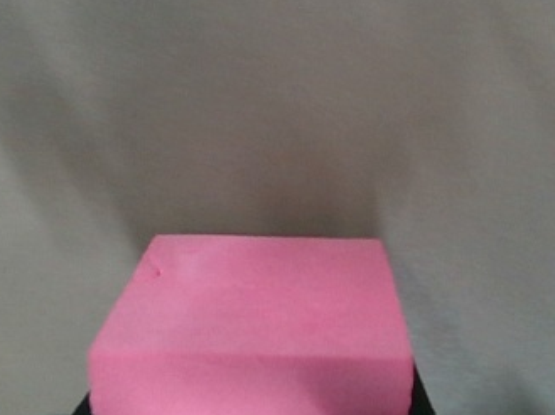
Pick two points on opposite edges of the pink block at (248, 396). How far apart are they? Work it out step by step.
True size ≈ 5.7 cm
Edges: (91, 396), (409, 396)
Apparent size = 409 - 91 = 318 px
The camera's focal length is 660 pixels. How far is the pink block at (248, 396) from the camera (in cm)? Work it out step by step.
Distance = focal length · true size / apparent size = 660 · 5.7 / 318 = 11.8 cm
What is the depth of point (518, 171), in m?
0.18
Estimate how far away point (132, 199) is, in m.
0.18
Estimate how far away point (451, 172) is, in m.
0.18
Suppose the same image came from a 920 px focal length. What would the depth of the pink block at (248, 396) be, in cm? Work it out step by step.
Distance = focal length · true size / apparent size = 920 · 5.7 / 318 = 16.5 cm
